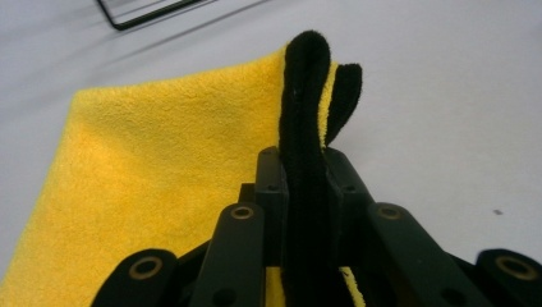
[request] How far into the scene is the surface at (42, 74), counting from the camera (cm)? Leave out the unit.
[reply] 17.5
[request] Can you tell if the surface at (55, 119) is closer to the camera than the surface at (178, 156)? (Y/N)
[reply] N
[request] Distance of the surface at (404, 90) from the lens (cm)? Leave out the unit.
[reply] 19.5
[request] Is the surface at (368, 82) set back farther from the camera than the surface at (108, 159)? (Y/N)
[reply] Y
